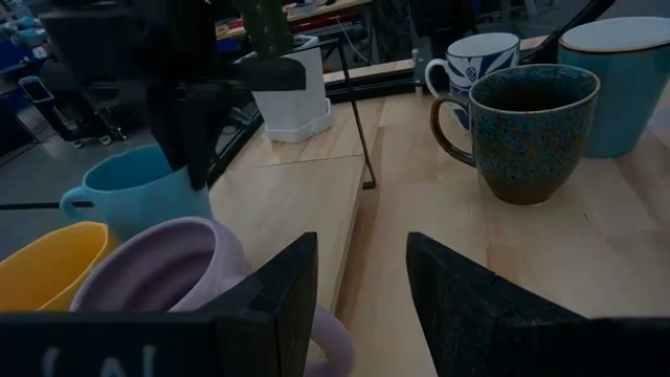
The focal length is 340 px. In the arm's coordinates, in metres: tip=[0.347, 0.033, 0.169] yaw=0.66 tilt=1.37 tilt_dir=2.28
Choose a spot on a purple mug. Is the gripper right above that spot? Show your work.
Purple mug: at (173, 273)
Going straight down, the gripper lands: below the picture
Offset right in the picture ~ -0.120 m
Offset up in the picture ~ 0.058 m
Picture right, in the arm's axes = (cos(yaw), sin(yaw)) = (cos(0.66), sin(0.66)) = (0.790, 0.613)
Picture up, in the arm's axes = (-sin(yaw), cos(yaw)) = (-0.613, 0.790)
Move = offset right * picture right + offset up * picture up = -0.120 * (0.790, 0.613) + 0.058 * (-0.613, 0.790) = (-0.130, -0.028) m
Goal = tip + move = (0.347, 0.033) + (-0.130, -0.028) = (0.217, 0.005) m
Distance to move = sqrt((-0.130)**2 + (-0.028)**2) = 0.133 m
Lined up (within 0.02 m)? 0.133 >= 0.02, so no
